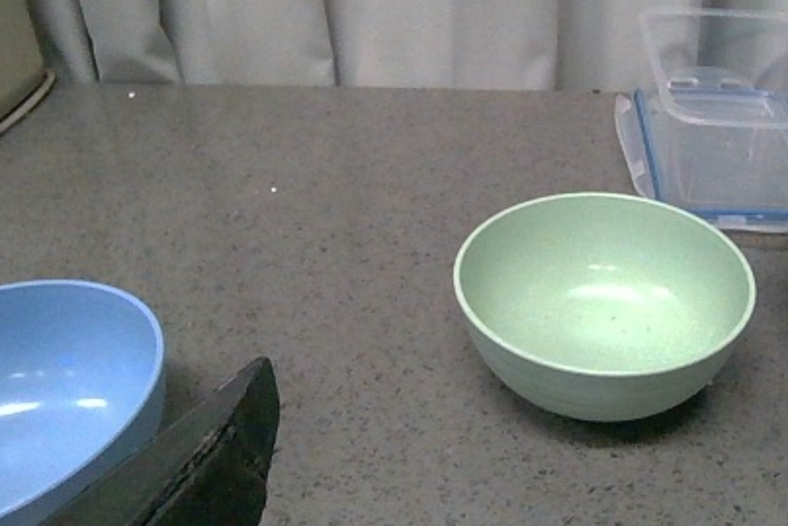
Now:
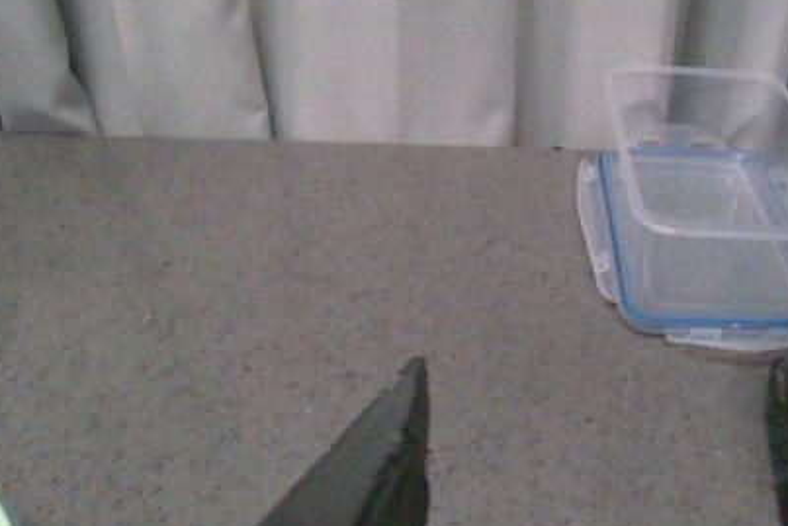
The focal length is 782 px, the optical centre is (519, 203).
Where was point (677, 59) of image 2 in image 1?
[706, 6]
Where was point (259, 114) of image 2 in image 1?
[325, 62]
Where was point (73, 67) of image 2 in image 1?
[162, 21]
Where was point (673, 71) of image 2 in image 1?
[702, 13]
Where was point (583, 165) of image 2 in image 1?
[620, 99]
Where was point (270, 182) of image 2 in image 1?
[337, 118]
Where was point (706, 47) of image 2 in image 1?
[733, 1]
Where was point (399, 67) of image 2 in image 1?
[453, 14]
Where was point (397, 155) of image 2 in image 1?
[450, 97]
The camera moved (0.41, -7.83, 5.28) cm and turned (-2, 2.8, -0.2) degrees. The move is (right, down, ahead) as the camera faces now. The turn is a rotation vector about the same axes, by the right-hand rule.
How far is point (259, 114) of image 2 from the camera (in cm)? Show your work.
In image 1: (325, 62)
Lens distortion: small
Corrected for the turn = (325, 62) rotated by (2, -2.8, 0.2) degrees = (283, 31)
Disparity in y = 31 − 114 = -83 px
Pixels from centre = 31 − 203 = -172 px
Depth = (focal length × move down − pixels from centre × move ahead) ÷ disparity = (782 × (-7.83) − (-172) × 5.28) ÷ (-83) = (-6123.06 − (-908.16)) ÷ (-83) = -5214.9 ÷ (-83) = 62.8 cm
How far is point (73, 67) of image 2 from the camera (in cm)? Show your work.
In image 1: (162, 21)
Lens distortion: small
Corrected for the turn = (162, 21) rotated by (2, -2.8, 0.2) degrees = (112, -14)
Disparity in y = -14 − 67 = -81 px
Pixels from centre = -14 − 203 = -217 px
Depth = (focal length × move down − pixels from centre × move ahead) ÷ disparity = (782 × (-7.83) − (-217) × 5.28) ÷ (-81) = (-6123.06 − (-1145.76)) ÷ (-81) = -4977.3 ÷ (-81) = 61.4 cm
